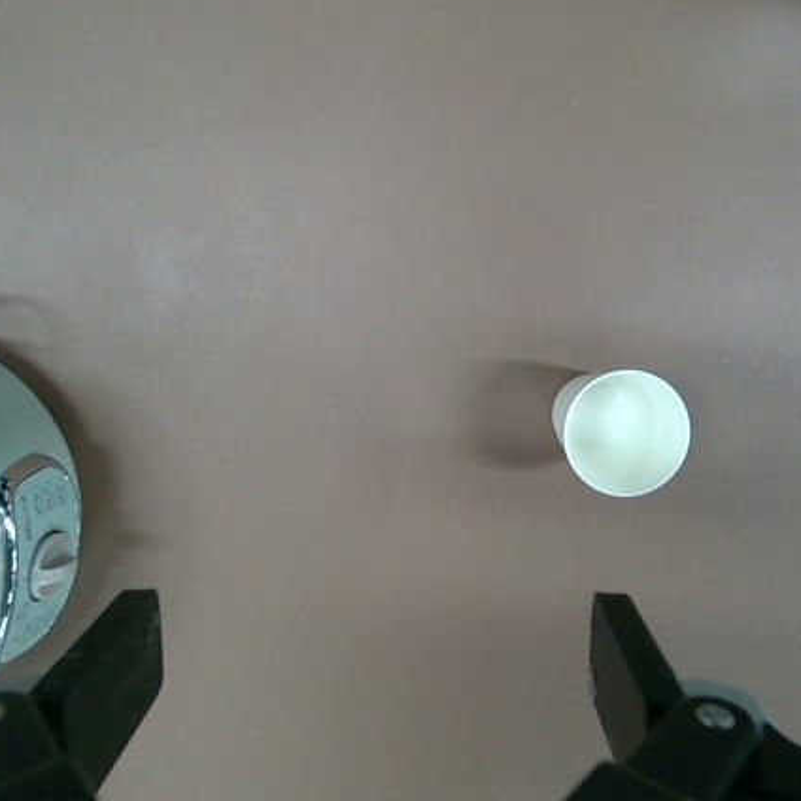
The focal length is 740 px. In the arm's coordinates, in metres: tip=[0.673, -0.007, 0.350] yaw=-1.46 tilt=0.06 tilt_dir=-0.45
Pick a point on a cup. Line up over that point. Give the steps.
Cup: at (624, 427)
Going straight down, the gripper lands at: (391, 427)
Error right in the picture ≈ 0.148 m
Error up in the picture ≈ 0.004 m
Picture right, in the arm's axes = (cos(yaw), sin(yaw)) = (cos(-1.46), sin(-1.46)) = (0.111, -0.994)
Picture up, in the arm's axes = (-sin(yaw), cos(yaw)) = (0.994, 0.111)
Move = error right × picture right + error up × picture up = 0.148 × (0.111, -0.994) + 0.004 × (0.994, 0.111) = (0.020, -0.147) m
Target = tip + move = (0.673, -0.007) + (0.020, -0.147) = (0.693, -0.154) m
Distance to move = √(0.020² + (-0.147)²) = 0.148 m
Lined up before the move (within 0.02 m)? 0.148 ≥ 0.02, so no
